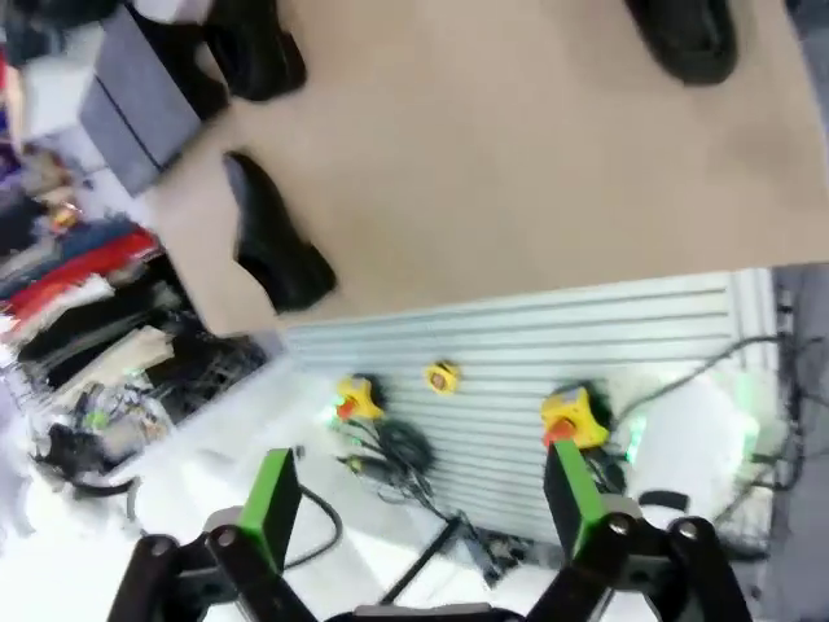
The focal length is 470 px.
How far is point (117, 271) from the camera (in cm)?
168.0
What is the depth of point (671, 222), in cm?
36.1
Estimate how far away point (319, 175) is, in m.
0.597
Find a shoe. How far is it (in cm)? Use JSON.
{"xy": [294, 275], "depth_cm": 63.7}
